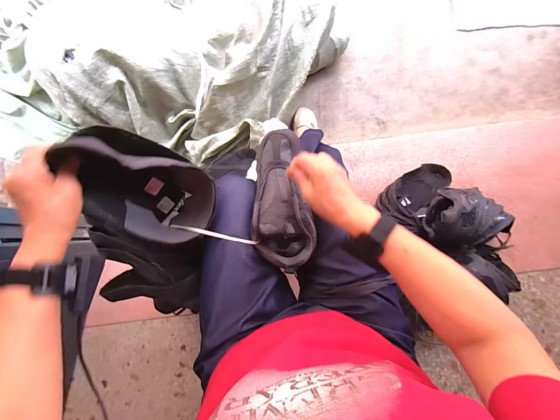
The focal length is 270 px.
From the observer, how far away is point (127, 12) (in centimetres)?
78.6

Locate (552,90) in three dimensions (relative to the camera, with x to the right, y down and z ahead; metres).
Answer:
(0.995, -0.439, 0.983)

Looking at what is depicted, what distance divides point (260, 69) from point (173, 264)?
23.06 inches

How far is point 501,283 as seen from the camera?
2.315 feet

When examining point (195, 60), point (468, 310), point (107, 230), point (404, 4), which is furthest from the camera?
point (404, 4)

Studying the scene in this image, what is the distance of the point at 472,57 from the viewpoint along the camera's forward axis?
1.000 metres

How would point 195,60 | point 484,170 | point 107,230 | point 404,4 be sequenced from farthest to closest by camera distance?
point 404,4
point 484,170
point 195,60
point 107,230

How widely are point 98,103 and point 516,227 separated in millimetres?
1353

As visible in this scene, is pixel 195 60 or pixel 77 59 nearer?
pixel 77 59

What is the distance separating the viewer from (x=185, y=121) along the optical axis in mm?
848

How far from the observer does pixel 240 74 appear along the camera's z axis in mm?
740

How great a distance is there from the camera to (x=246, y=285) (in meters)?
0.463

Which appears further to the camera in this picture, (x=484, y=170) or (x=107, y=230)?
(x=484, y=170)

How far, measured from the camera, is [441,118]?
96.0cm

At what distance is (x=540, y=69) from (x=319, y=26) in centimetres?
87.3

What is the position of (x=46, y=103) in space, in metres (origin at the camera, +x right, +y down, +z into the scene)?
(-0.765, -0.350, 0.897)

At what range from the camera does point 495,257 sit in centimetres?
87.1

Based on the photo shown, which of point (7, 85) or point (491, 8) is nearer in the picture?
point (7, 85)

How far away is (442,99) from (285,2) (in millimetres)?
642

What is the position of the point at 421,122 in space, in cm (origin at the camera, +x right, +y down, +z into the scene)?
(50.3, -31.0, 96.1)

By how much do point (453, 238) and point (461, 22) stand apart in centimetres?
88.5

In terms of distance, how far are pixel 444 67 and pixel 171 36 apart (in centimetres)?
94.5

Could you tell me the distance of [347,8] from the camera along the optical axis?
1009 millimetres
